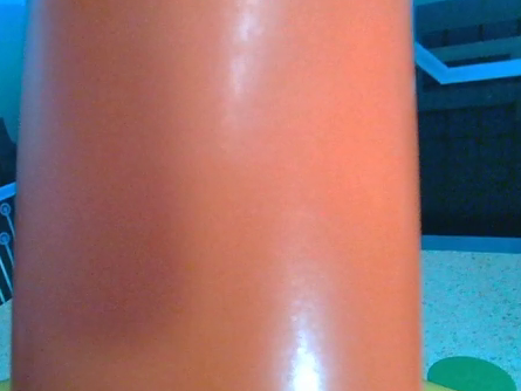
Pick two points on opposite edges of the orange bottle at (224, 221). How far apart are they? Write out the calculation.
True size ≈ 5.0 cm
Edges: (16, 221), (418, 221)
Size in pixels = 418 - 16 = 402 px
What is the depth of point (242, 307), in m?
0.047
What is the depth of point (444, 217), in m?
0.616
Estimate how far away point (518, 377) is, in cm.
35.9
